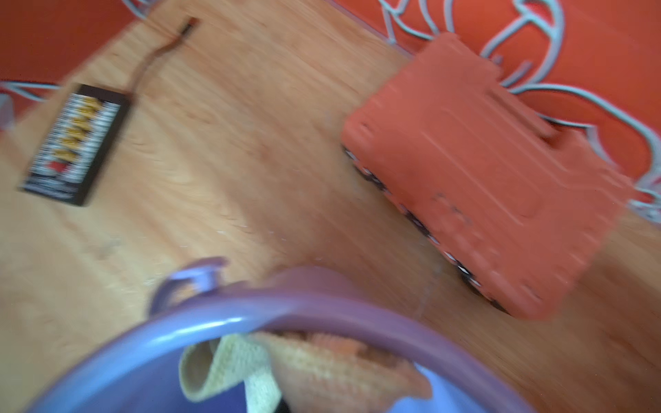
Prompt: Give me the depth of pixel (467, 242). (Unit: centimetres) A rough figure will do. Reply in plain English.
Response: From the viewpoint of this photo, pixel (467, 242) is 23 centimetres away.

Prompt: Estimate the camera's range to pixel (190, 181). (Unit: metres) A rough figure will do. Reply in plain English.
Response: Pixel (190, 181) sits 0.30 metres from the camera.

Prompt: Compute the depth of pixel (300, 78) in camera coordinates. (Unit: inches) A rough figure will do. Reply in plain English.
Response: From the lens, pixel (300, 78) is about 13 inches away.

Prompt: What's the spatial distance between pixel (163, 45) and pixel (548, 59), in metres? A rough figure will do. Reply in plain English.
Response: Pixel (548, 59) lies at a distance from pixel (163, 45) of about 0.51 metres.

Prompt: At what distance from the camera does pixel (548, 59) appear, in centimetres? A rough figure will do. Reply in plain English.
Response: The camera sees pixel (548, 59) at a depth of 27 centimetres.

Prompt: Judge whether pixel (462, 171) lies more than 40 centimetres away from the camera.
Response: nope

